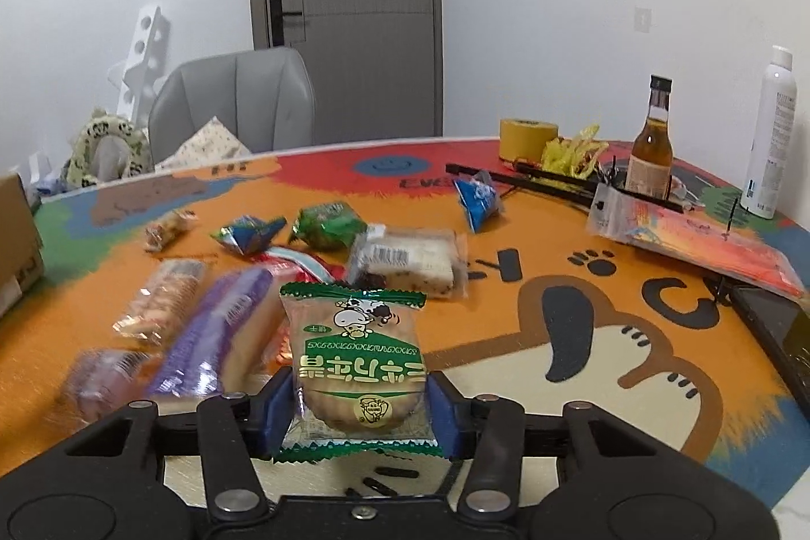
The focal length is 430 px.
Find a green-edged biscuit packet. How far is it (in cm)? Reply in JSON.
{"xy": [357, 355], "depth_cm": 13.6}
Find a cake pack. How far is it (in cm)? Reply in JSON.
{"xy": [402, 260], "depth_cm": 26.0}
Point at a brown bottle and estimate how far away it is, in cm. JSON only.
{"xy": [649, 148], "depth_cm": 36.9}
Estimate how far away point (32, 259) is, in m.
0.302
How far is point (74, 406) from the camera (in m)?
0.167
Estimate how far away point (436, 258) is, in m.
0.269
